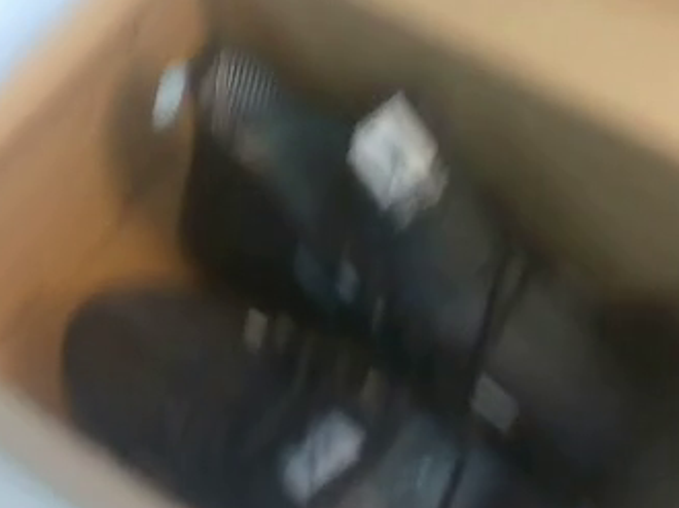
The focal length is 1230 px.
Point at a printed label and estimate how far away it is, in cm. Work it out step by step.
Position in the image: (330, 449)
Opposite edges: (286, 489), (355, 424)
Size in the image = sqrt((355 - 286)^2 + (489 - 424)^2) = 95 px
True size ≈ 3.8 cm
Depth = focal length * true size / size in the image = 1230 * 3.8 / 95 = 49.2 cm
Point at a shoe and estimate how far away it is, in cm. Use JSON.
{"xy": [247, 412], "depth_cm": 49.3}
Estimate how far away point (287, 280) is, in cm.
54.1
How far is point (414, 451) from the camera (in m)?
0.485
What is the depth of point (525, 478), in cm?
49.6
